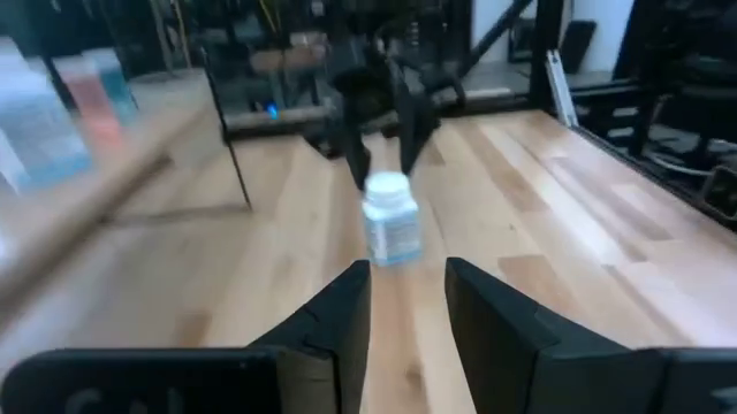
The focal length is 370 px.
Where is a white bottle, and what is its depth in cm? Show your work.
Location: (389, 205)
Edges: (385, 171), (398, 263)
Apparent size = sqrt((398 - 385)^2 + (263 - 171)^2) = 93 px
Physical size: about 9.2 cm
Distance from the camera = focal length * physical size / apparent size = 370 * 9.2 / 93 = 36.6 cm
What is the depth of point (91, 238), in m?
0.48
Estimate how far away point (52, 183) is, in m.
0.25
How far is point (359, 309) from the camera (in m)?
0.08
